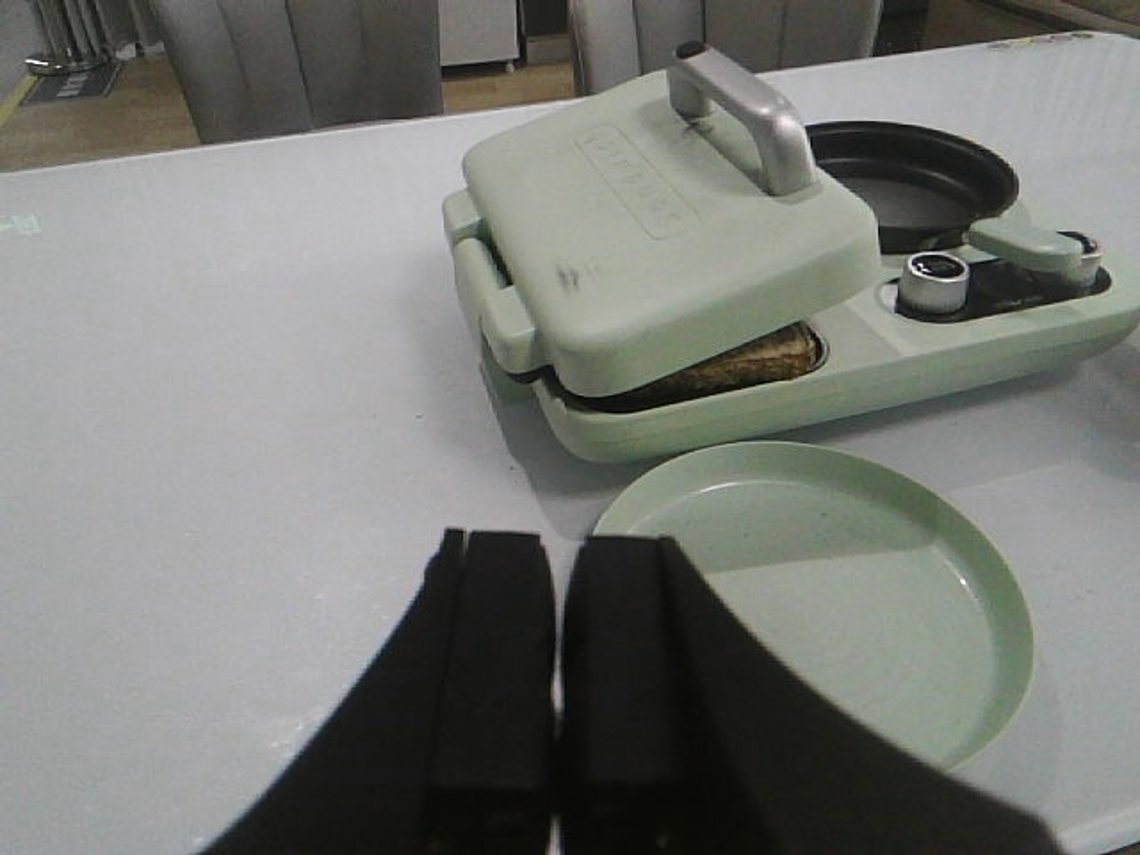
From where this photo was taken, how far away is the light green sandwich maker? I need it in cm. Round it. 44
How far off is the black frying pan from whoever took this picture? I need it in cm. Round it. 60
